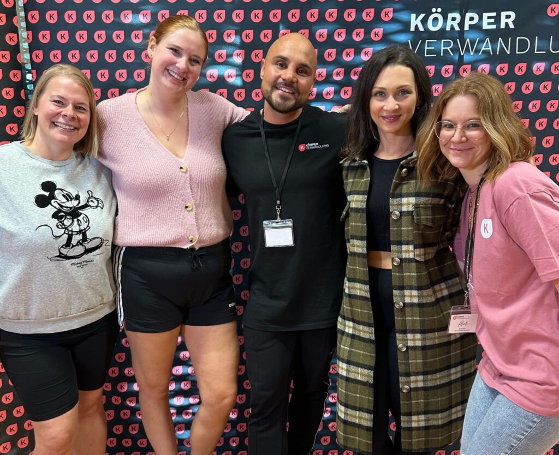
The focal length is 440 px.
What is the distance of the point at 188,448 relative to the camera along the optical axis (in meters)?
2.73

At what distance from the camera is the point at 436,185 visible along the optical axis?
1.72m

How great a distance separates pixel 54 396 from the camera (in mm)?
1865

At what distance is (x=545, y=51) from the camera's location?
229 centimetres

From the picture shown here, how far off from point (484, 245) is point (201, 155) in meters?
1.26

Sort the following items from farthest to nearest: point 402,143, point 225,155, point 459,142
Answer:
1. point 225,155
2. point 402,143
3. point 459,142

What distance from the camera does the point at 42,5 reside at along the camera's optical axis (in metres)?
2.31

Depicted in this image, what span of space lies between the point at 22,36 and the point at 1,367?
1754mm

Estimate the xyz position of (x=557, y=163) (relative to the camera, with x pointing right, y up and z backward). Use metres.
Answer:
(1.52, 0.35, -2.42)

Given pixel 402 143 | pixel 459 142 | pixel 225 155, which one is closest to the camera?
pixel 459 142

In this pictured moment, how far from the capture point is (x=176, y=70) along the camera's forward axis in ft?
6.44

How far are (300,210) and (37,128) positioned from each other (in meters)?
1.17

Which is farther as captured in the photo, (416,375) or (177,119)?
(177,119)

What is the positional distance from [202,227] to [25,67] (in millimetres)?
1359

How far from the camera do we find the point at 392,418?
264 centimetres

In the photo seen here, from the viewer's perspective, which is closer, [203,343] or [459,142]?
[459,142]

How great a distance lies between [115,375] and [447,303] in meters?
1.94

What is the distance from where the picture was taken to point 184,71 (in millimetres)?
1965

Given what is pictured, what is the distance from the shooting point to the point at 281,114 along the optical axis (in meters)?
2.01

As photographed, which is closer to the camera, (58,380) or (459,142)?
(459,142)

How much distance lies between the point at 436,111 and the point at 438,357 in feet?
3.16

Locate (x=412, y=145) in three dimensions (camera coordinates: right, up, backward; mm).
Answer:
(546, 334, -1809)

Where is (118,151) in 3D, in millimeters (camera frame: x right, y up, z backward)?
(-728, 341, -1997)
